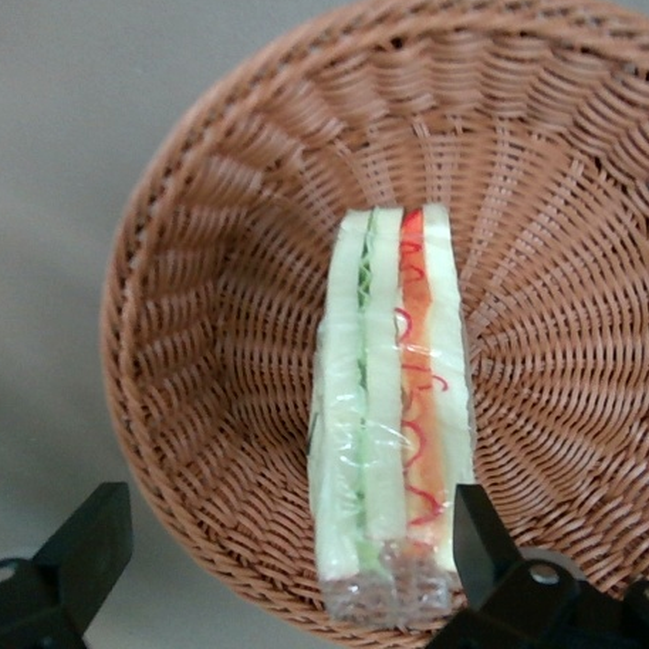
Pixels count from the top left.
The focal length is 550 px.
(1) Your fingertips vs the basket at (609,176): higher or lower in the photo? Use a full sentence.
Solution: The fingertips are lower in the photo.
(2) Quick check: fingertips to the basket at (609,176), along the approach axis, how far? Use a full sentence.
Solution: Looking down the gripper's axis, the fingertips are behind the basket by 9.8 cm.
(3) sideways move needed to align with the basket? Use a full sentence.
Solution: The left/right displacement of the basket relative to the tool tip is 13.4 cm right.
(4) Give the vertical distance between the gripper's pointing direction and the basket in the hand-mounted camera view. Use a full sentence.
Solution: In the eye-in-hand camera, the up/down gap between the gripper's aim and the basket is 9.9 cm up.
